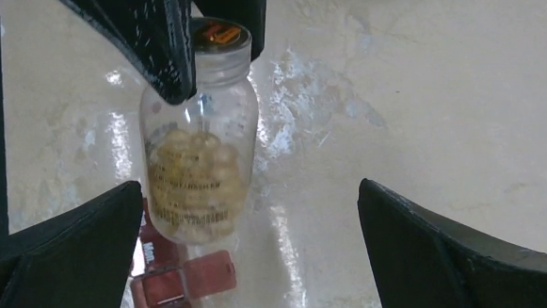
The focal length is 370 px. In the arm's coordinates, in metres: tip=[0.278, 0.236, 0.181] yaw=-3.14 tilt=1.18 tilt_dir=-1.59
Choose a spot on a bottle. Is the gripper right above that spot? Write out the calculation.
Bottle: pixel (199, 142)
Where the gripper would land: (247, 195)
Offset right in the picture: about -0.020 m
Offset up in the picture: about 0.015 m
Picture right, in the arm's axes = (cos(yaw), sin(yaw)) = (cos(-3.14), sin(-3.14)) = (-1.000, -0.002)
Picture up, in the arm's axes = (-sin(yaw), cos(yaw)) = (0.002, -1.000)
Move = offset right * picture right + offset up * picture up = -0.020 * (-1.000, -0.002) + 0.015 * (0.002, -1.000) = (0.020, -0.015) m
New position = tip + move = (0.278, 0.236) + (0.020, -0.015) = (0.298, 0.221) m
Distance to move = sqrt(0.020^2 + (-0.015)^2) = 0.025 m
Lined up (within 0.02 m)? 0.025 >= 0.02, so no
